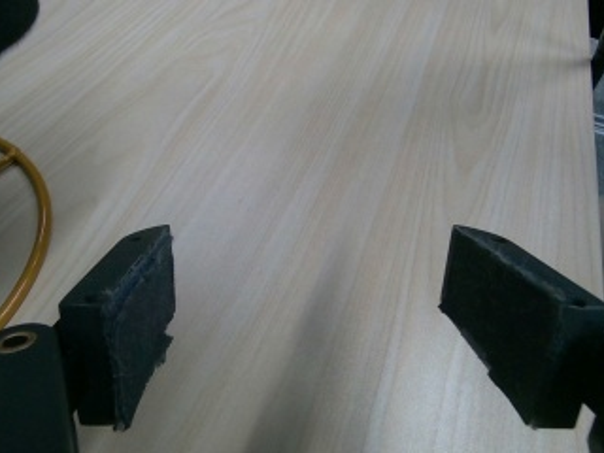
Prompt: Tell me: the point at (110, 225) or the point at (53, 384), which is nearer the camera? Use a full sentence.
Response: Of the point at (110, 225) and the point at (53, 384), nearest the camera position is the point at (53, 384).

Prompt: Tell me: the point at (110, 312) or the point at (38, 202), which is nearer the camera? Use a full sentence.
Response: Of the point at (110, 312) and the point at (38, 202), nearest the camera position is the point at (110, 312).

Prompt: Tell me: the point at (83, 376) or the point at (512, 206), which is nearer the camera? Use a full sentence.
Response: Of the point at (83, 376) and the point at (512, 206), nearest the camera position is the point at (83, 376).

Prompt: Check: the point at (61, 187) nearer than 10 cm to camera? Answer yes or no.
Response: No

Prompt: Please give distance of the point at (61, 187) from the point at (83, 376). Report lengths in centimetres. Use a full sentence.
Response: The point at (83, 376) lies at a distance from the point at (61, 187) of about 16.3 cm.

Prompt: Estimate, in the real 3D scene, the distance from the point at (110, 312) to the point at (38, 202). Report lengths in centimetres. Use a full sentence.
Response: The point at (38, 202) lies at a distance from the point at (110, 312) of about 15.8 cm.

